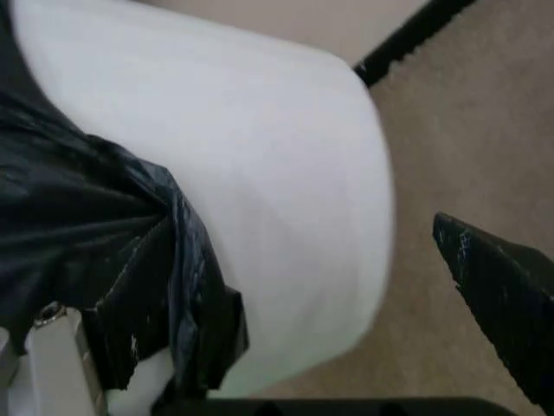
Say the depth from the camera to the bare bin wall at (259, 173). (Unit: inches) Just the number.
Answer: 5.4
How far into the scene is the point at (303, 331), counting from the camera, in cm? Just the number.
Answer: 15.7
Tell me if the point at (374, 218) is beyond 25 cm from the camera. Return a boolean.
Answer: False
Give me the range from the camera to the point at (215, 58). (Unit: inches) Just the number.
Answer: 5.6
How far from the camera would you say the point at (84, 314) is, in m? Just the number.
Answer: 0.067
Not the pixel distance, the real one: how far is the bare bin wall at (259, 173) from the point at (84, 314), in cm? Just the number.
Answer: 8.6
